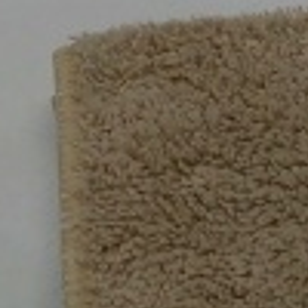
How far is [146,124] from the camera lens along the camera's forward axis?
0.164m

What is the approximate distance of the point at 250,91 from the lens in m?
0.170

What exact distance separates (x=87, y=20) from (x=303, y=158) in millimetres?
98

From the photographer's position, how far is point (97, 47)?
0.182m

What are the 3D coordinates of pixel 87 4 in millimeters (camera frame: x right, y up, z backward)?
(-23, 50, -228)

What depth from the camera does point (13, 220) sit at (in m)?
0.169

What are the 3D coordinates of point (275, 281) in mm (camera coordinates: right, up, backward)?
(23, -25, -135)

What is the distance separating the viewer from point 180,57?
0.590 ft

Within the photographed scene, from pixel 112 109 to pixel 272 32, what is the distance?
0.168ft

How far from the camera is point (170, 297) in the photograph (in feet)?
0.436

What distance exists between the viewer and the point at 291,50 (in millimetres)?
184

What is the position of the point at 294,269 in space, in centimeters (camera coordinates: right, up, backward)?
(2.7, -2.3, -13.7)

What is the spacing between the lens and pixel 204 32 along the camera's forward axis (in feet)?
0.609

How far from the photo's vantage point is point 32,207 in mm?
171

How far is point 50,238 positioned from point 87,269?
29mm

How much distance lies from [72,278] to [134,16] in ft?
0.360
